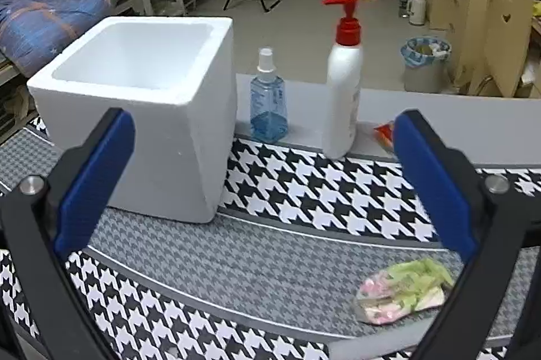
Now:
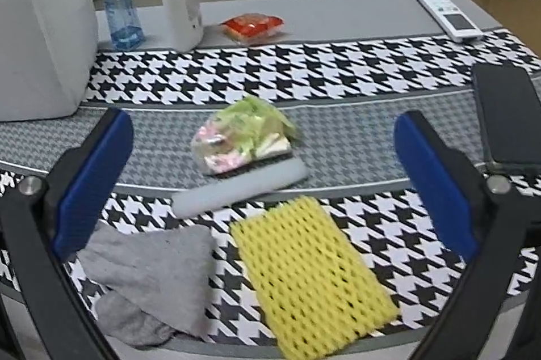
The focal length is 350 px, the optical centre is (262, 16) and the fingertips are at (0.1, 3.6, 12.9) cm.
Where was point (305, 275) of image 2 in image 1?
out of view
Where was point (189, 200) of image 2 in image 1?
[345, 349]
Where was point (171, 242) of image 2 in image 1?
out of view
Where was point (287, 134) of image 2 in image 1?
[444, 286]
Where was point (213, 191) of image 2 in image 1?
[368, 341]
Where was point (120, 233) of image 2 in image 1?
out of view
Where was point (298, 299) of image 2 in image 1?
out of view
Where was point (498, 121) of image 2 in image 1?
out of view
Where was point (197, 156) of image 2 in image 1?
[356, 303]
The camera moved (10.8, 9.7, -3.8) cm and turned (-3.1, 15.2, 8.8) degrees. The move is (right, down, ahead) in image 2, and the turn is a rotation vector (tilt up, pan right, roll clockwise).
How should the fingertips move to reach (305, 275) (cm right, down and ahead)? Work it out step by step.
In image 1: out of view, so can't triangulate
Depth ≈ 16.6 cm
Right of the camera ≈ 2.6 cm
Down from the camera ≈ 15.6 cm
Offset = (right, down, depth) - fingertips = (2.6, 15.6, 16.6) - (0.1, 3.6, 12.9) = (2.5, 12.0, 3.7) cm
Between the fingers? no
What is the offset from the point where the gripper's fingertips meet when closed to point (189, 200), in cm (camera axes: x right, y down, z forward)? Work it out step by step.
In image 1: (345, 349)
Lens distortion: too large to triangulate
Depth ≈ 22.9 cm
Right of the camera ≈ -5.5 cm
Down from the camera ≈ 13.7 cm
Offset = (right, down, depth) - fingertips = (-5.5, 13.7, 22.9) - (0.1, 3.6, 12.9) = (-5.6, 10.1, 10.0) cm
Between the fingers? no
